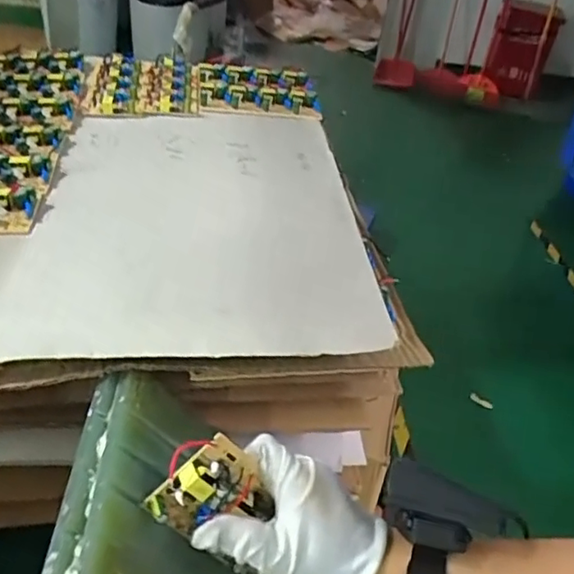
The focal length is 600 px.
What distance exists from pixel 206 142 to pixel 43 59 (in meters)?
0.24

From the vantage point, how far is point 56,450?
434 mm

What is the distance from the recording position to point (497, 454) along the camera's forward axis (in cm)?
214.2

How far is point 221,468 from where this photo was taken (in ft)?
1.09

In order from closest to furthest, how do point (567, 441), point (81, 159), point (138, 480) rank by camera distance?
1. point (138, 480)
2. point (81, 159)
3. point (567, 441)

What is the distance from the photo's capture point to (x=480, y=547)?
36.0 centimetres

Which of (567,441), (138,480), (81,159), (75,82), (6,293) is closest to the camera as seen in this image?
(138,480)

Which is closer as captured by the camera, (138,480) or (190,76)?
(138,480)

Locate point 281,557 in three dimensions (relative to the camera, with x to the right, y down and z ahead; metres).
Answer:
(-0.003, 0.151, 0.333)

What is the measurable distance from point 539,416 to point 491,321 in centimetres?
38.2

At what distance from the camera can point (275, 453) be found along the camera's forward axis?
0.35 meters

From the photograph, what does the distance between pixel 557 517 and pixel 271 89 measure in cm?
197.3

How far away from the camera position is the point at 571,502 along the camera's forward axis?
2.09 m

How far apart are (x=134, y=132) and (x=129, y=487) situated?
15.06 inches

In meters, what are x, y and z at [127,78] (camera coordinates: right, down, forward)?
(-0.179, -0.234, 0.671)

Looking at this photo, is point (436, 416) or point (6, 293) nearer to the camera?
point (6, 293)

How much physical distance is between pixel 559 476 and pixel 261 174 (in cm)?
200.6

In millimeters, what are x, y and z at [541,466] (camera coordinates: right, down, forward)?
(905, 637, 2123)

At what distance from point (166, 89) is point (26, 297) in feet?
1.06

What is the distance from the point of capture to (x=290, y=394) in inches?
16.80

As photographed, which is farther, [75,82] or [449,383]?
[449,383]

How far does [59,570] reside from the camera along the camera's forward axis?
0.28m

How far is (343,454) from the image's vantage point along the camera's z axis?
0.48 m
